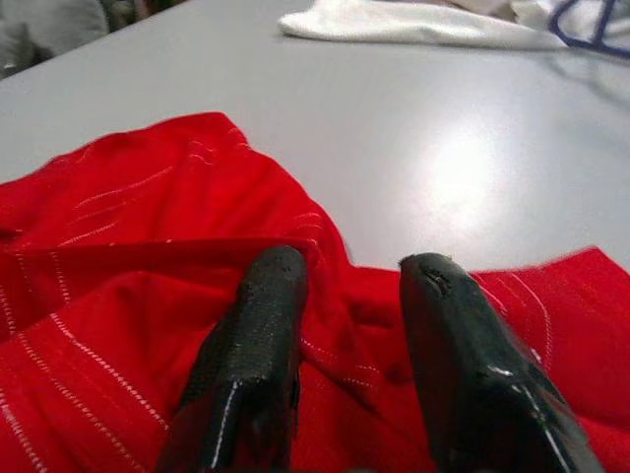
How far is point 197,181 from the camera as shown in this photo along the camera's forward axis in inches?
7.09

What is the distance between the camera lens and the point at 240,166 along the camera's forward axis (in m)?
0.199

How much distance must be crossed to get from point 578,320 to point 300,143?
166 mm

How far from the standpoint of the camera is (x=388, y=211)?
0.186 meters

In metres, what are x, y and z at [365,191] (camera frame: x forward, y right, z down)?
(0.198, 0.023, -0.024)

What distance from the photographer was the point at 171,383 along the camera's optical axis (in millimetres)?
93

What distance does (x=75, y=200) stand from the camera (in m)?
0.168

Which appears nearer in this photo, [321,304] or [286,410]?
[286,410]

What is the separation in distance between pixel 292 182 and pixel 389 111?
0.099 metres

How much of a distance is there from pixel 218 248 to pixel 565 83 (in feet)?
0.815

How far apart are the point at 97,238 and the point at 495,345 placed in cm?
14.1

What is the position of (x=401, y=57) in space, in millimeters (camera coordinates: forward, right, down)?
(299, 61, -138)

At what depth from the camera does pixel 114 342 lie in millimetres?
101

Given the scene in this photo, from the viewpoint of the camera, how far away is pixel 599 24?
26.8cm

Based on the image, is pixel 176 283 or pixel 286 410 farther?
pixel 176 283

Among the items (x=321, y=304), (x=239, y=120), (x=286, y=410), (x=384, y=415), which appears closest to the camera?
(x=286, y=410)

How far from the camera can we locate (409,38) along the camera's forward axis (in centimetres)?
31.4

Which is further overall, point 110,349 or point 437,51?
point 437,51

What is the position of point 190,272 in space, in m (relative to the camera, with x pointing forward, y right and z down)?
(0.120, -0.039, 0.009)

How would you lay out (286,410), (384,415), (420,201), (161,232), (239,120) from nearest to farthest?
(286,410) < (384,415) < (161,232) < (420,201) < (239,120)

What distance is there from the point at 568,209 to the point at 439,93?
12.0 centimetres

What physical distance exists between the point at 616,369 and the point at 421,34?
285 millimetres

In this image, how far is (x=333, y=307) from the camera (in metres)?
0.118
